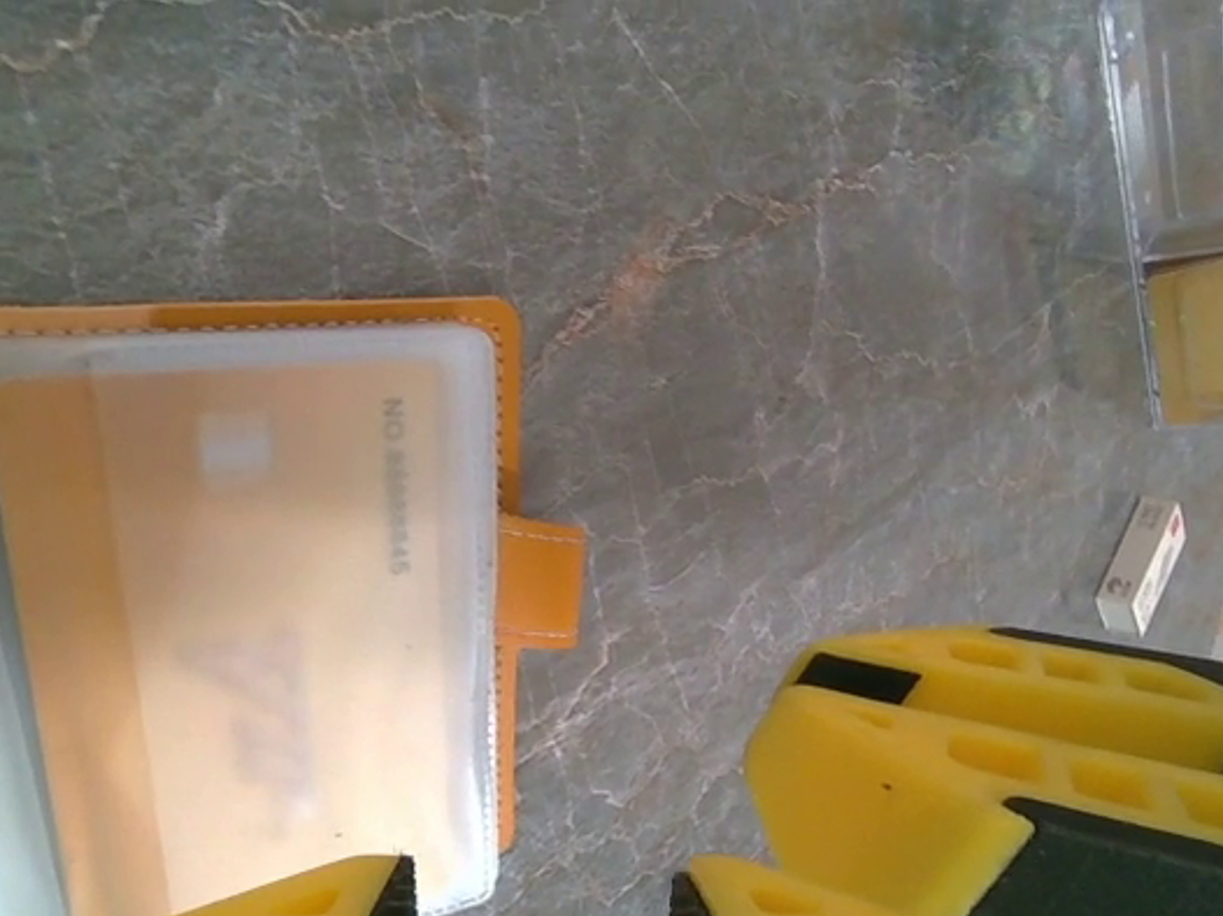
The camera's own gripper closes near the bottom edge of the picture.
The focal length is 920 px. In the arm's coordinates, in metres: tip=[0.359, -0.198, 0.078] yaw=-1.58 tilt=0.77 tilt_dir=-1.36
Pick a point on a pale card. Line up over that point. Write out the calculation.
Pale card: at (252, 638)
Going straight down, the gripper lands at: (284, 722)
Error right in the image ≈ -0.004 m
Error up in the image ≈ 0.014 m
Image right, in the arm's axes = (cos(yaw), sin(yaw)) = (cos(-1.58), sin(-1.58)) = (-0.009, -1.000)
Image up, in the arm's axes = (-sin(yaw), cos(yaw)) = (1.000, -0.009)
Move = error right * image right + error up * image up = -0.004 * (-0.009, -1.000) + 0.014 * (1.000, -0.009) = (0.014, 0.004) m
New position = tip + move = (0.359, -0.198) + (0.014, 0.004) = (0.373, -0.194) m
Length of the move = sqrt(0.014^2 + 0.004^2) = 0.015 m
Lined up to begin with (within 0.02 m)? 0.015 < 0.02, so yes
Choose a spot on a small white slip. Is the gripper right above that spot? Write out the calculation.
Small white slip: at (1142, 563)
Going straight down, the gripper lands at: (284, 722)
Error right in the image ≈ 0.395 m
Error up in the image ≈ -0.063 m, ignoring height (the point only appears above the landing spot because of the viewpoint)
Image right, in the arm's axes = (cos(yaw), sin(yaw)) = (cos(-1.58), sin(-1.58)) = (-0.009, -1.000)
Image up, in the arm's axes = (-sin(yaw), cos(yaw)) = (1.000, -0.009)
Move = error right * image right + error up * image up = 0.395 * (-0.009, -1.000) + (-0.063) * (1.000, -0.009) = (-0.067, -0.394) m
New position = tip + move = (0.359, -0.198) + (-0.067, -0.394) = (0.292, -0.592) m
Length of the move = sqrt((-0.067)^2 + (-0.394)^2) = 0.400 m
Lined up (within 0.02 m)? 0.400 >= 0.02, so no
